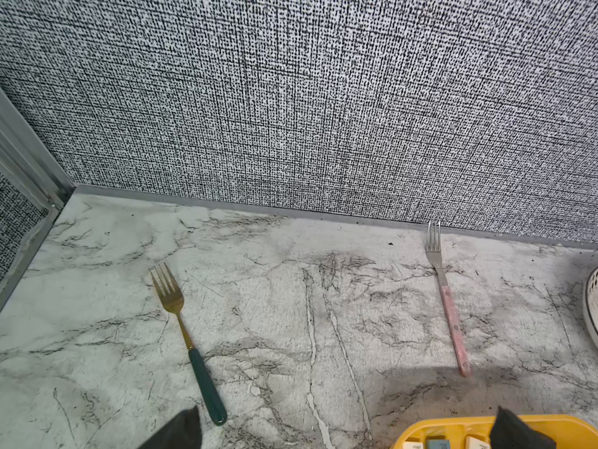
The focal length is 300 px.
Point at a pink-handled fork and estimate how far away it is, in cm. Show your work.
Location: (431, 245)
Edge pixels: (429, 221), (461, 374)
Apparent span = √((461 − 429)² + (374 − 221)²) = 156 px
True span ≈ 21.6 cm
Distance = focal length × true span ÷ apparent span = 300 × 21.6 ÷ 156 = 41.5 cm
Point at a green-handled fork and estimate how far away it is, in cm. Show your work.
Location: (168, 291)
Edge pixels: (157, 266), (224, 422)
Apparent span = √((224 − 157)² + (422 − 266)²) = 170 px
True span ≈ 19.5 cm
Distance = focal length × true span ÷ apparent span = 300 × 19.5 ÷ 170 = 34.4 cm
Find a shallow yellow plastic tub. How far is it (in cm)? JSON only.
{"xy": [585, 448], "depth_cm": 31.1}
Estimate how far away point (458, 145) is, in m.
0.402
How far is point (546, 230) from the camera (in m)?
0.523
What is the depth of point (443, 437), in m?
0.316
